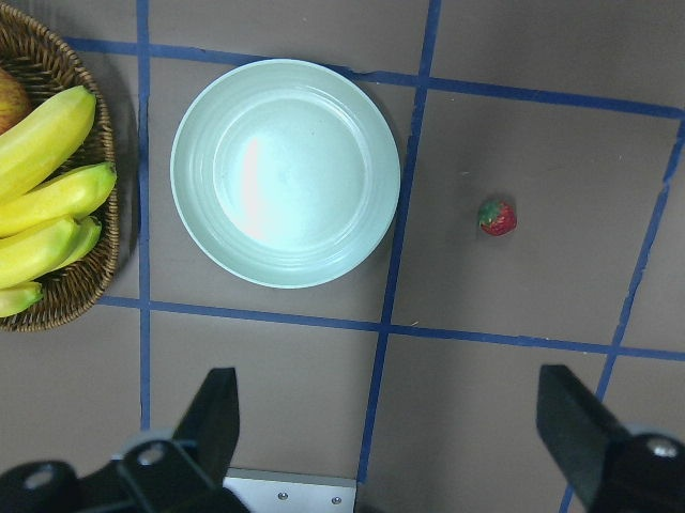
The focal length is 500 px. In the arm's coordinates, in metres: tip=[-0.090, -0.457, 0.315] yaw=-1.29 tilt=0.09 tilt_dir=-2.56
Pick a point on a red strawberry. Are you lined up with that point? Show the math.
Red strawberry: pixel (496, 214)
Spot straight below the gripper: (361, 200)
Offset right in the image ≈ 0.118 m
Offset up in the image ≈ -0.012 m
Image right, in the arm's axes = (cos(yaw), sin(yaw)) = (cos(-1.29), sin(-1.29)) = (0.277, -0.961)
Image up, in the arm's axes = (-sin(yaw), cos(yaw)) = (0.961, 0.277)
Move = offset right × image right + offset up × image up = 0.118 × (0.277, -0.961) + (-0.012) × (0.961, 0.277) = (0.021, -0.117) m
New position = tip + move = (-0.090, -0.457) + (0.021, -0.117) = (-0.069, -0.574) m
Length of the move = √(0.021² + (-0.117)²) = 0.119 m
Lined up (within 0.02 m)? 0.119 ≥ 0.02, so no
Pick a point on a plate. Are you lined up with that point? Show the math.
Plate: pixel (286, 162)
Spot straight below the gripper: (361, 200)
Offset right in the image ≈ -0.066 m
Offset up in the image ≈ 0.035 m
Image right, in the arm's axes = (cos(yaw), sin(yaw)) = (cos(-1.29), sin(-1.29)) = (0.277, -0.961)
Image up, in the arm's axes = (-sin(yaw), cos(yaw)) = (0.961, 0.277)
Move = offset right × image right + offset up × image up = -0.066 × (0.277, -0.961) + 0.035 × (0.961, 0.277) = (0.015, 0.073) m
New position = tip + move = (-0.090, -0.457) + (0.015, 0.073) = (-0.075, -0.384) m
Length of the move = √(0.015² + 0.073²) = 0.075 m
Lined up (within 0.02 m)? 0.075 ≥ 0.02, so no
